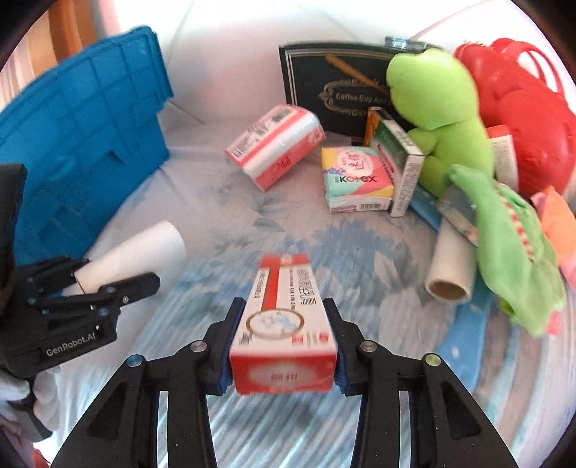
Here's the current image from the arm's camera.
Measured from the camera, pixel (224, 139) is 0.319 m away.
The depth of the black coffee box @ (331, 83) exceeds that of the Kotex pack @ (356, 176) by 0.062 m.
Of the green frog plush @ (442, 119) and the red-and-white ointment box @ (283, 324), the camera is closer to the red-and-white ointment box.
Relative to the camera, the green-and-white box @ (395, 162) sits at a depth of 0.167 m.
